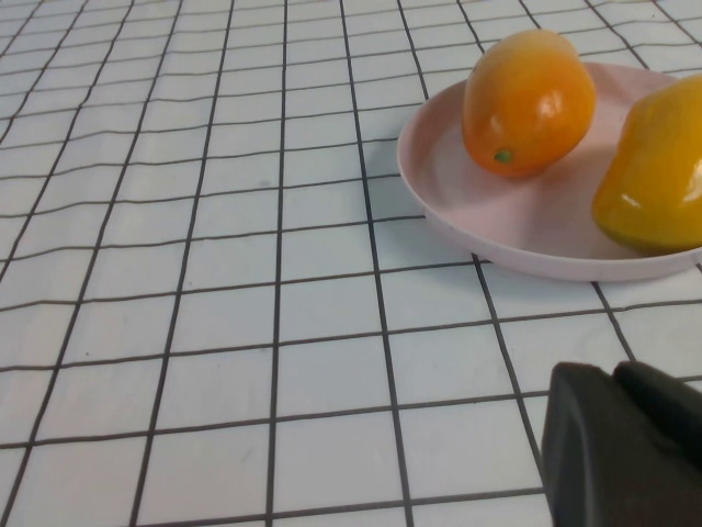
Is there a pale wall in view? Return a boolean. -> false
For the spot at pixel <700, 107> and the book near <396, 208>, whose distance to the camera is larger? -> can't see any book
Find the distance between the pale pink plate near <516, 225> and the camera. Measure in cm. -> 33.3
